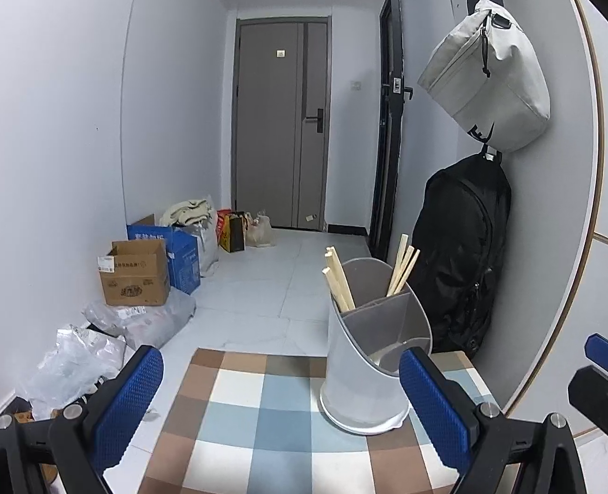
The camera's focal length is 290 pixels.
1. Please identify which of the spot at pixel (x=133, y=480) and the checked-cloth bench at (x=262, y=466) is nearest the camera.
the checked-cloth bench at (x=262, y=466)
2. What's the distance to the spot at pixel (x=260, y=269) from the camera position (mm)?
approx. 1729 mm
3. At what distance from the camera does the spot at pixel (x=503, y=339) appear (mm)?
approx. 434 mm
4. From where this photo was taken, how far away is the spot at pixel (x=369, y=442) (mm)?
approx. 262 mm
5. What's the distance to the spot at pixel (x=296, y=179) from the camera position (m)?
approx. 2.496 m
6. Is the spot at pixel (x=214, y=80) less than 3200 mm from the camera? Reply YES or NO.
YES
